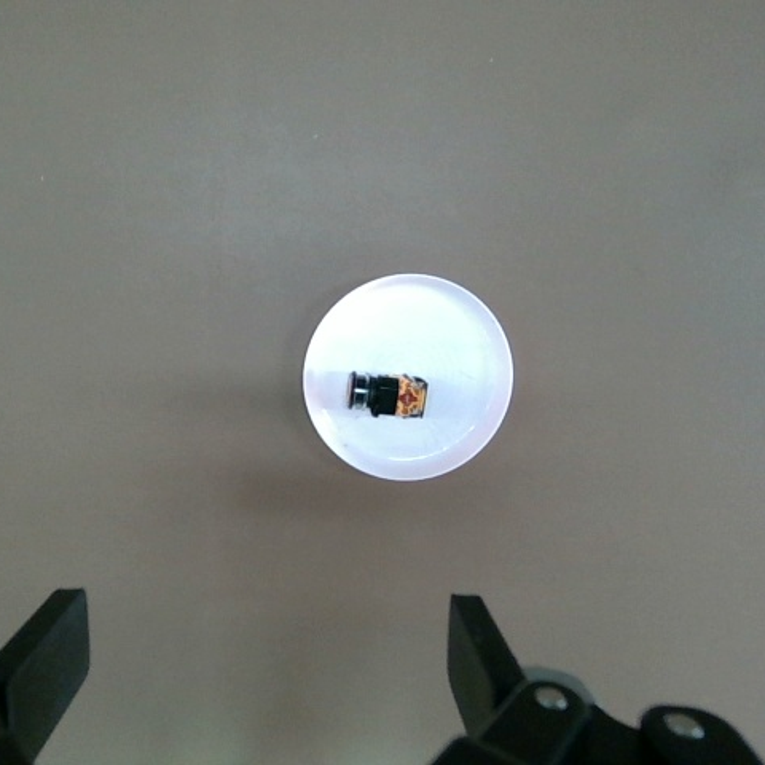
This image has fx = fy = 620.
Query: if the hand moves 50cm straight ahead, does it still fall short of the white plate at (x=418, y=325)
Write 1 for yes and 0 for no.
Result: 0
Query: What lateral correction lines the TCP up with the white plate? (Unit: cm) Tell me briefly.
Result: Probably 10.8cm to the right.
